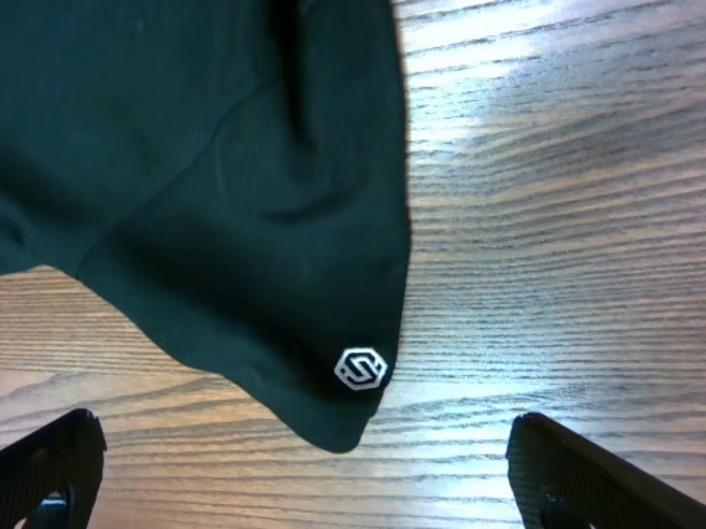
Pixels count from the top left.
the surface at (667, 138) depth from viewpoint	0.148 m.
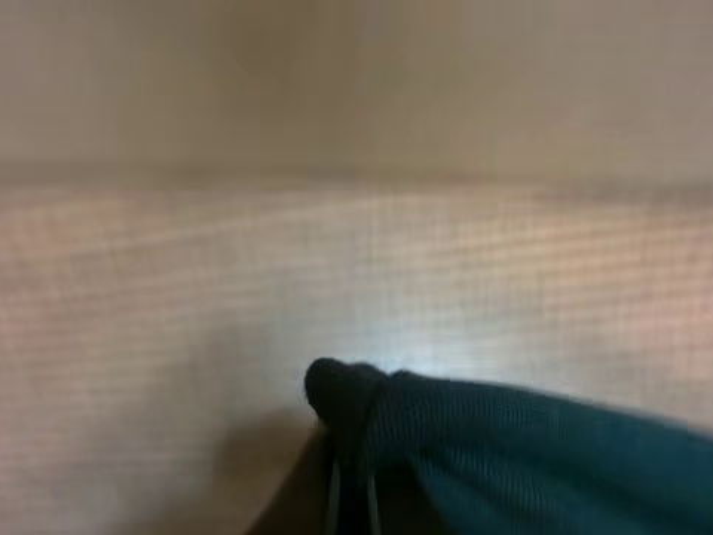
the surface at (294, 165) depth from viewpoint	0.183 m.
